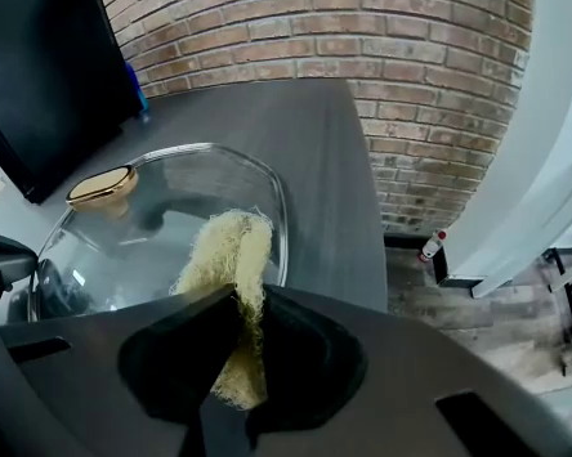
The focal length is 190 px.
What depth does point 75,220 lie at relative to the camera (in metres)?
0.17

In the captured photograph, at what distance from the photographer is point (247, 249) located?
11.8 centimetres

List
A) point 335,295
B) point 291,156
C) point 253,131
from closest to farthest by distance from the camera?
1. point 335,295
2. point 291,156
3. point 253,131

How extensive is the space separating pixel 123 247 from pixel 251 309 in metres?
0.15

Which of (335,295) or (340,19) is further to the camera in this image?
(340,19)

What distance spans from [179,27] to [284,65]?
35.7 cm

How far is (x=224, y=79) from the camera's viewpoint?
1.545 feet

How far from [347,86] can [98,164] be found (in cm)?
58.4

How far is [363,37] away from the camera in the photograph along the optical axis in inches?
13.31

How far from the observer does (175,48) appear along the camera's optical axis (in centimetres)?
38.3

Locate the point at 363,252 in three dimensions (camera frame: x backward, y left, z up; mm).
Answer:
(-149, -59, -20)

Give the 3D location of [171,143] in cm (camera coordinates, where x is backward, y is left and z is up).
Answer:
(-27.5, 19.5, 14.3)

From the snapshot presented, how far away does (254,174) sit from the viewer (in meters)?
0.21

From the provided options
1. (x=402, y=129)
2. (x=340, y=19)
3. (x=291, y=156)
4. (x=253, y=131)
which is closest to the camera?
(x=291, y=156)

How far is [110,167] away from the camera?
0.25 metres

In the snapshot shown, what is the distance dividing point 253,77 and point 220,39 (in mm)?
154

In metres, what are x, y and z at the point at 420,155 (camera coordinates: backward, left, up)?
(-0.577, -0.461, 0.222)

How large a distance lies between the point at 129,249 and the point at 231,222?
12.0cm

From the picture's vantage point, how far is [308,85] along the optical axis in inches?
15.86

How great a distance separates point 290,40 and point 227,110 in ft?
0.93

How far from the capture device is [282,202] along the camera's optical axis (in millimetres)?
183

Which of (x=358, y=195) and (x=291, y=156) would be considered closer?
(x=358, y=195)
